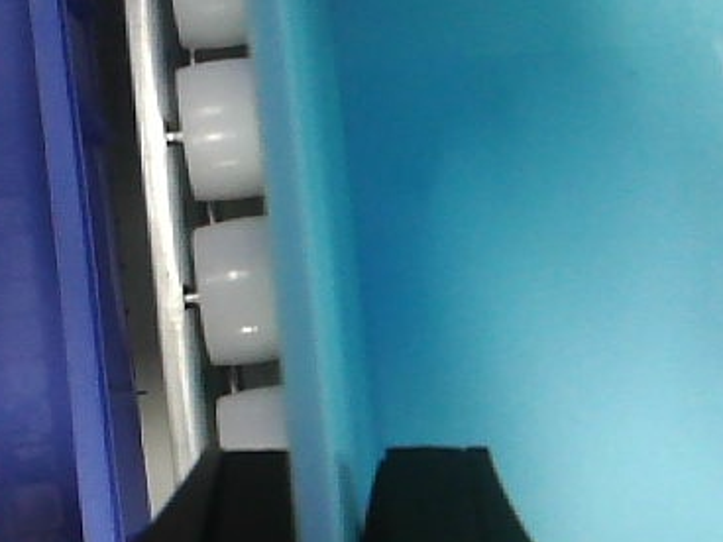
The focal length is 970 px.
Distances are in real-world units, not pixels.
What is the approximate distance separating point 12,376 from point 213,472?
653mm

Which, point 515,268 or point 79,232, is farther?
point 79,232

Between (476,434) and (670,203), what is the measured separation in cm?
6.4

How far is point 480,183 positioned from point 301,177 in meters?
0.10

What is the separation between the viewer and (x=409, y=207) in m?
0.21

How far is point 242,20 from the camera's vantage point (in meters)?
0.25

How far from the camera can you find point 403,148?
215 mm

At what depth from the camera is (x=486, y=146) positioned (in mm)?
211

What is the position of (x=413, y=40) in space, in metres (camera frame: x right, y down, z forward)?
(0.012, -0.052, 0.217)

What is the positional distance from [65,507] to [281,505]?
25.62 inches

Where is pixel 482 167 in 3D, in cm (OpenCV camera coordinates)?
(2.6, -2.2, 21.1)

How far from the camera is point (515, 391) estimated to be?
20.9 centimetres

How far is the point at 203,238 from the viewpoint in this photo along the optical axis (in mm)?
236

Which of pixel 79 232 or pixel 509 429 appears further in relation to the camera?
pixel 79 232

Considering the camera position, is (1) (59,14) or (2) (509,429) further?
(1) (59,14)

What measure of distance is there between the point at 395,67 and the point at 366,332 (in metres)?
0.06

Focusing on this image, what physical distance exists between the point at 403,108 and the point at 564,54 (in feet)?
0.12

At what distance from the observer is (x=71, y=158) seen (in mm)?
599

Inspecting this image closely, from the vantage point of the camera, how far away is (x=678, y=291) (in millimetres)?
204

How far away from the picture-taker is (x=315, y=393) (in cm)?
9.6

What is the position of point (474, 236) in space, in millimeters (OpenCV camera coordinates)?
(24, -7, 211)
